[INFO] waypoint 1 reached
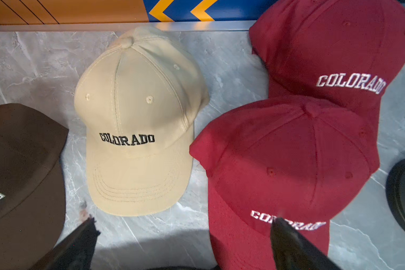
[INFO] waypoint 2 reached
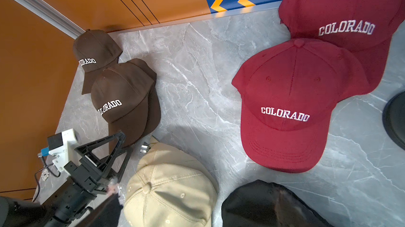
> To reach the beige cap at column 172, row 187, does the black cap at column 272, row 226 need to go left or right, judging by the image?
Left.
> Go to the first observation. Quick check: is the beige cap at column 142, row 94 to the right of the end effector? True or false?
False.
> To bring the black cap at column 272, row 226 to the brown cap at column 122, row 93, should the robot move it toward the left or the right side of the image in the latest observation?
Left.
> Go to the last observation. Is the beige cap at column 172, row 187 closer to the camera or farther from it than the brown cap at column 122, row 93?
Closer.
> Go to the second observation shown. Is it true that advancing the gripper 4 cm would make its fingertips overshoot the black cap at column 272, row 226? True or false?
False.
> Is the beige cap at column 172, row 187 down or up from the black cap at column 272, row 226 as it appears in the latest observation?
Up.
